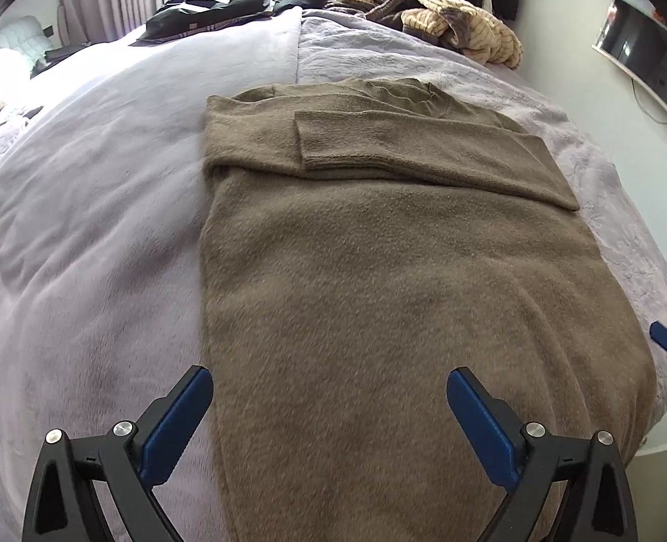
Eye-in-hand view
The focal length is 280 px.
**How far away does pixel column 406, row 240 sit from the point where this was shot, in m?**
0.194 metres

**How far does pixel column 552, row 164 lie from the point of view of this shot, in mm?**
309 millimetres

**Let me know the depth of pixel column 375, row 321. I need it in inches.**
6.2 inches

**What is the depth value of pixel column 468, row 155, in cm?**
26.6 centimetres

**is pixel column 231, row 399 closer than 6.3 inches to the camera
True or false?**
True

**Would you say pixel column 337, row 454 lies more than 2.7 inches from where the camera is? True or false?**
True

